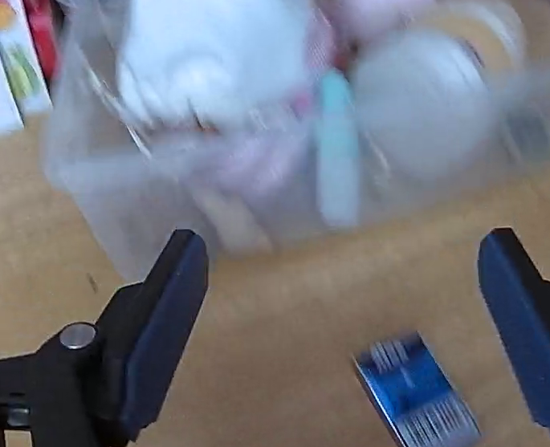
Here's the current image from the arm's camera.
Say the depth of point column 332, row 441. 16.2 cm
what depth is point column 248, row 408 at 17.1 cm
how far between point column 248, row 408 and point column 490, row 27 19.3 cm
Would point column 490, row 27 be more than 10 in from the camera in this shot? nope
